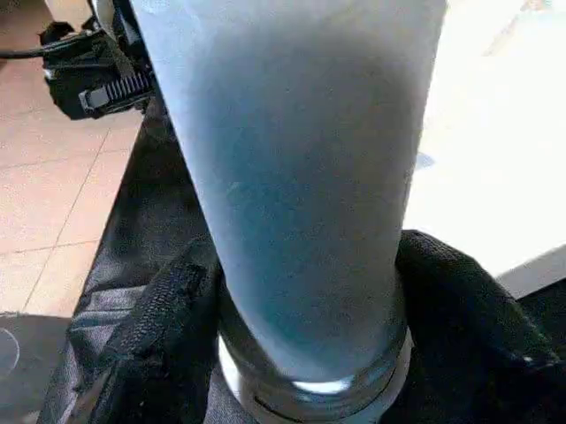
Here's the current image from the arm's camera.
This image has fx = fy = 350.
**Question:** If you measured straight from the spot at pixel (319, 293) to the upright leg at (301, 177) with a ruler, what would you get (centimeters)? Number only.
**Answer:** 2.6

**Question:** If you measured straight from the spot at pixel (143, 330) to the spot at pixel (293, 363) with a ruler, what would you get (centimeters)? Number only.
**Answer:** 3.5

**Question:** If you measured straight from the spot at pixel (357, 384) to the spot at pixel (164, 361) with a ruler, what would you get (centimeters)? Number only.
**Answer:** 4.8

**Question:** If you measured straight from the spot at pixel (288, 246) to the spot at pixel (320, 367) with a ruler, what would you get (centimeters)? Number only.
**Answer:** 3.7

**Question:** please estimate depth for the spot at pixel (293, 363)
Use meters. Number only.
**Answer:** 0.081

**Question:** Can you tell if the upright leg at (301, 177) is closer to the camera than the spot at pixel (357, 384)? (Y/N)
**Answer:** Y

